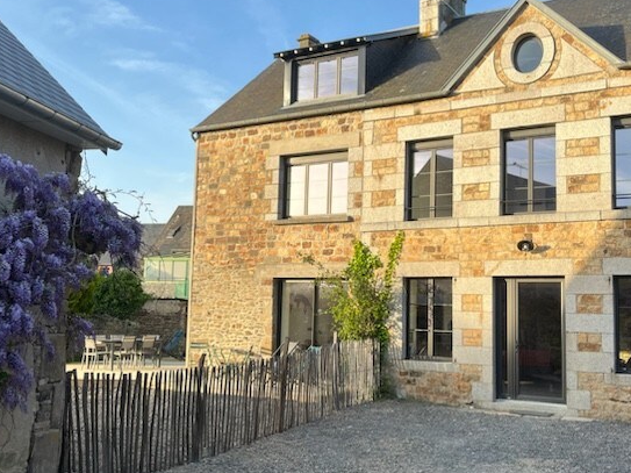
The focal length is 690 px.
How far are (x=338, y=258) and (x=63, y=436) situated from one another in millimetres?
8232

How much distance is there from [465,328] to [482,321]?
1.14 ft

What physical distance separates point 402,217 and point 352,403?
3599mm

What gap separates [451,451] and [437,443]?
457mm

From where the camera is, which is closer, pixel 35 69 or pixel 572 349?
pixel 35 69

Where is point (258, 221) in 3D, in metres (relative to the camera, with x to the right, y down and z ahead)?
(-1.20, -0.32, 14.68)

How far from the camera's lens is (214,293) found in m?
15.1

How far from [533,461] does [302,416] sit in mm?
3264

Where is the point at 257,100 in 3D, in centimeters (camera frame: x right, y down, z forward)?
(-131, -308, 1569)

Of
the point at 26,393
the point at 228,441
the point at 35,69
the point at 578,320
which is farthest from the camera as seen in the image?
the point at 578,320

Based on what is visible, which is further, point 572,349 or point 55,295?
point 572,349

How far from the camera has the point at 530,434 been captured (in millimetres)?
9746

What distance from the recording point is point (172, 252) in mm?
30666

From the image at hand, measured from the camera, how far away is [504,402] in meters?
11.9

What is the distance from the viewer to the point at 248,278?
14692 mm

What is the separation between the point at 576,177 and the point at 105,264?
27.1 ft

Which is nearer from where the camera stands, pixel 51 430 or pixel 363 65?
pixel 51 430

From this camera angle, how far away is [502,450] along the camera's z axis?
28.7ft

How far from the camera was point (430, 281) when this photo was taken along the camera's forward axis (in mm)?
12840

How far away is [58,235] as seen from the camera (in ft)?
17.2

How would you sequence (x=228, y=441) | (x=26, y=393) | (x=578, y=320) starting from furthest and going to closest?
1. (x=578, y=320)
2. (x=228, y=441)
3. (x=26, y=393)

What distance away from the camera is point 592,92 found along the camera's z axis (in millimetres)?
11526

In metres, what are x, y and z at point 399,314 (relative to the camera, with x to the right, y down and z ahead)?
(1.55, 1.45, 12.85)
